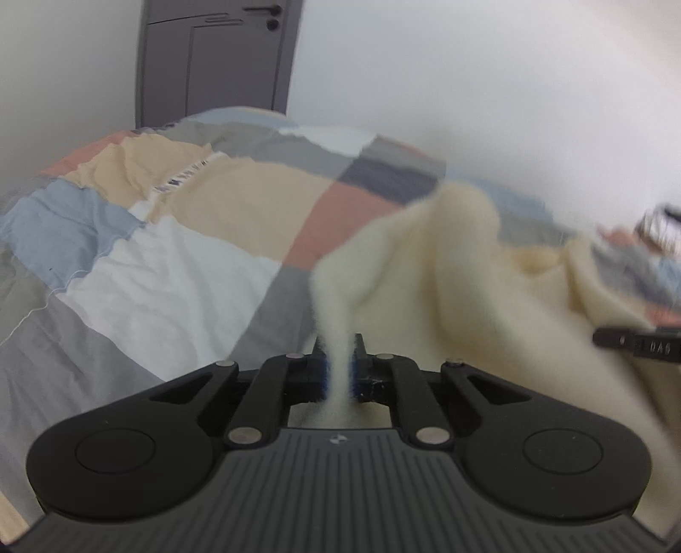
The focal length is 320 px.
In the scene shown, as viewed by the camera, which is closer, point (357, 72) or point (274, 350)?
point (274, 350)

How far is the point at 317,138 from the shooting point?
0.681m

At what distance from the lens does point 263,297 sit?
26.9 centimetres

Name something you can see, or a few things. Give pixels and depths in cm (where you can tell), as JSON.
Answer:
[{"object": "bed cover", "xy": [178, 264], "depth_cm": 27.9}, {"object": "cream knitted sweater", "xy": [447, 272]}, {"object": "grey door", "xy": [217, 64], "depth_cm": 116.5}]

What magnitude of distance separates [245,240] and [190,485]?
1.005ft

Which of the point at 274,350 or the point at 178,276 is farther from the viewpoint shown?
the point at 178,276

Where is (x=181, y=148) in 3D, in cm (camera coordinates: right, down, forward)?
(-29.8, -22.4, 51.0)

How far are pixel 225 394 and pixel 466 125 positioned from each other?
1247 mm

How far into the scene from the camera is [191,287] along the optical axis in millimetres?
260

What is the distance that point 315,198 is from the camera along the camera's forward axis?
451mm

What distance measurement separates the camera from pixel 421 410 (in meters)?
0.071

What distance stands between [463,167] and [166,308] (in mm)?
1195

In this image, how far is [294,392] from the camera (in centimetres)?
9.7

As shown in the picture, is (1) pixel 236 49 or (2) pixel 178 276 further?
(1) pixel 236 49

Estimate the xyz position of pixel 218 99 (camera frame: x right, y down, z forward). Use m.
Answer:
(-0.573, -0.797, 1.266)

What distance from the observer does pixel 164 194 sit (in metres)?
0.378

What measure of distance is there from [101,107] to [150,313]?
164.0cm

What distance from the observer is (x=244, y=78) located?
118.4cm
